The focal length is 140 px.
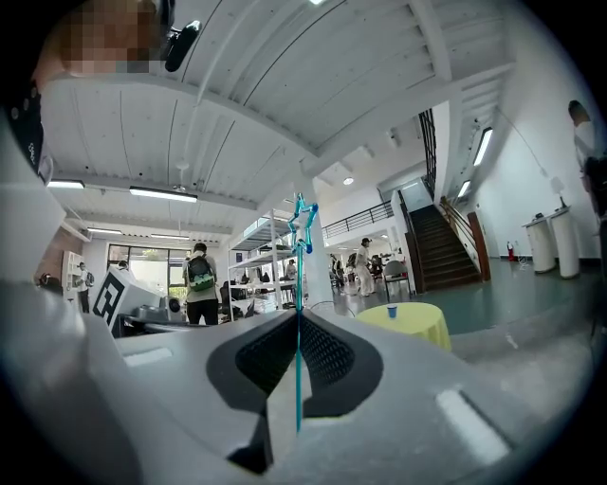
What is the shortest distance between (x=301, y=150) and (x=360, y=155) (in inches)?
241.36

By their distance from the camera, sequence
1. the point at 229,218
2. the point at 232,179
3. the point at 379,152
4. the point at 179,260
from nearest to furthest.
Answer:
the point at 232,179 < the point at 229,218 < the point at 179,260 < the point at 379,152

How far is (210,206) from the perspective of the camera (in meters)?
3.005

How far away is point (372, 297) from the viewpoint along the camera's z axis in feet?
9.892

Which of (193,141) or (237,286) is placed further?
(237,286)

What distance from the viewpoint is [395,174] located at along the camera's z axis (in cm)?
600.2

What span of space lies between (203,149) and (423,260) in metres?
4.833

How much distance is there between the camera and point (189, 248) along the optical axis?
4832mm

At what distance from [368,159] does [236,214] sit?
6923mm

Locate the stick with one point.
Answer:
[298,284]

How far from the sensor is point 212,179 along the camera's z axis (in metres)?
2.167

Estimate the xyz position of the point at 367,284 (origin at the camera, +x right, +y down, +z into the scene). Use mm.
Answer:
(1696, 1187, 3454)

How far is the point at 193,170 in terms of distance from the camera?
1820 mm

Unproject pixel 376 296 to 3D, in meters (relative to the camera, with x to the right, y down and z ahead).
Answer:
(1.764, 1.364, 3.083)

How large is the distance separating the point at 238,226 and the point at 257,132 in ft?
9.968

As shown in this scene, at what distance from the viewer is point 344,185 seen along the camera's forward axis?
785.8cm

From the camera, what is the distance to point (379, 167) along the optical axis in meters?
6.384

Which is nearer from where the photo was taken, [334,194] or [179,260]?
[179,260]
